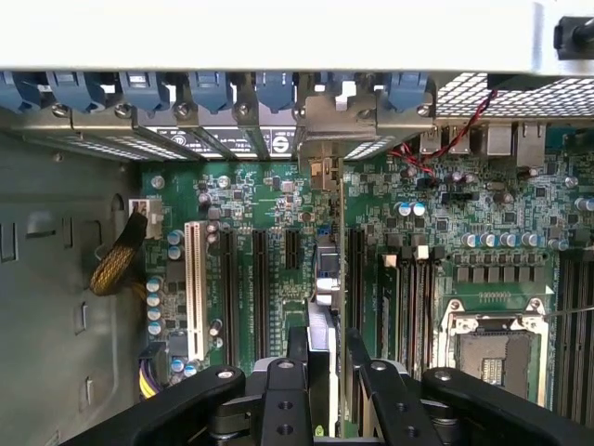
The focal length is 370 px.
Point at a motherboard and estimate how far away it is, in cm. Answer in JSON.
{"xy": [450, 251], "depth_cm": 24.0}
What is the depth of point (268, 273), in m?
0.237
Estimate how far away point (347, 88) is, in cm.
12.3
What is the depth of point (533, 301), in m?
0.244
